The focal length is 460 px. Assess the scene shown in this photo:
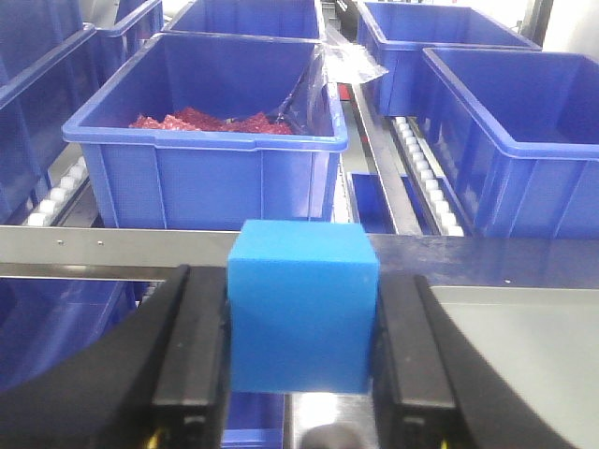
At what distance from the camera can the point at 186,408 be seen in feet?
0.251

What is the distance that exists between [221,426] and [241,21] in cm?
135.6

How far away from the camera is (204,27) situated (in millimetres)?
1285

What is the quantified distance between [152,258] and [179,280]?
592 millimetres

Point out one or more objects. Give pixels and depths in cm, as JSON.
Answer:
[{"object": "shelf rail", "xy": [94, 244], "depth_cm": 65.4}, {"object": "blue block", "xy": [301, 299], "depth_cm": 10.5}]

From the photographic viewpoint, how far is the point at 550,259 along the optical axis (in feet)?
1.944

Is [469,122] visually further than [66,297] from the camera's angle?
No

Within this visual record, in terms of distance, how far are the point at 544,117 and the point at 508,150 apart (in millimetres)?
535

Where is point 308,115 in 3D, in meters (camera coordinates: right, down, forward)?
(0.035, -0.161, 0.838)

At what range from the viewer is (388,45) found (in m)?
0.965

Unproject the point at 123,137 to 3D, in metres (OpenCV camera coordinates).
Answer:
(-0.200, -0.079, 0.558)

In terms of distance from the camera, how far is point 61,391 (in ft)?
0.222

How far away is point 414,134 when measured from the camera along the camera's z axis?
99.5 centimetres

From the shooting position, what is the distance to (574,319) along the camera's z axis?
0.479 meters

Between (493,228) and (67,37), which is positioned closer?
(493,228)

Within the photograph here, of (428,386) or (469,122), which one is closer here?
(428,386)

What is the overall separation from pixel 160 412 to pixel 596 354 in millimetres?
483

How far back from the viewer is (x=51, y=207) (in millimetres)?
726
